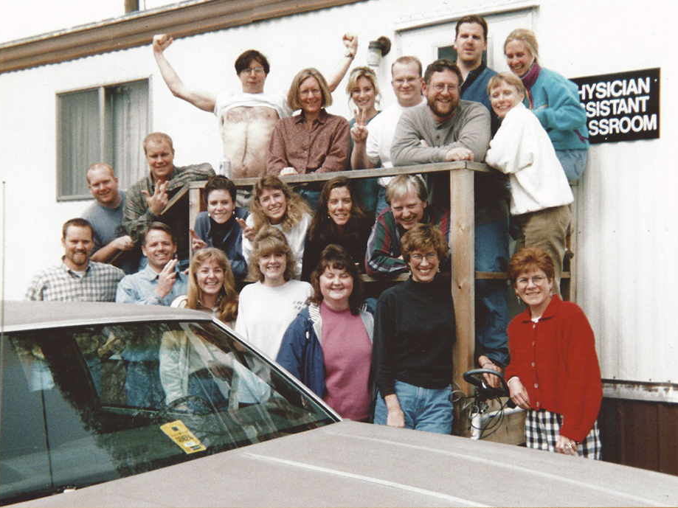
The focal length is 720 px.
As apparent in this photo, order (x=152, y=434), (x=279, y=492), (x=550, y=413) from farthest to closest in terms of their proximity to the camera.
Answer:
(x=550, y=413) → (x=152, y=434) → (x=279, y=492)

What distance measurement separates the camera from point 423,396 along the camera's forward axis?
4104 mm

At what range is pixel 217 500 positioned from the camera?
189 cm

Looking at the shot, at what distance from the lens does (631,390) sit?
476cm

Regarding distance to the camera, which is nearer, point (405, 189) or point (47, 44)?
point (405, 189)

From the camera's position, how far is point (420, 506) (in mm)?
1860

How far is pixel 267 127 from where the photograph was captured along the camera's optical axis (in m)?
6.15

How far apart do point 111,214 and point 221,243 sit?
1.71m

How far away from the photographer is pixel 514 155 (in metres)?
4.36

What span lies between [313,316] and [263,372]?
1.56 meters

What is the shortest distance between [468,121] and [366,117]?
1.27m

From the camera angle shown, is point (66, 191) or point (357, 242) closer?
point (357, 242)

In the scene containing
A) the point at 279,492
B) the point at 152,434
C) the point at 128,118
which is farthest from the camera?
the point at 128,118

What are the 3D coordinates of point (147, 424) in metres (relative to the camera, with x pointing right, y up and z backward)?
(-0.63, -0.56, -2.39)

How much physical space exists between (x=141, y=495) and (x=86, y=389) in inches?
21.4

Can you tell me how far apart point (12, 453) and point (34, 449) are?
0.06 m

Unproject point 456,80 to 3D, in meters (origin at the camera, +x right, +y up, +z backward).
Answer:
(0.75, 1.11, -4.61)

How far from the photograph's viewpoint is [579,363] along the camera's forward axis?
3.65 meters

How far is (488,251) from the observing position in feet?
15.0

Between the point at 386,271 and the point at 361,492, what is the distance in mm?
2687

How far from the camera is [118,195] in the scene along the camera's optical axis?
6757 mm

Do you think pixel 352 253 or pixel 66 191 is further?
pixel 66 191

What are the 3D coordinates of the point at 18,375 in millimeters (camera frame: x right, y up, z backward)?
(-979, -372, -2216)
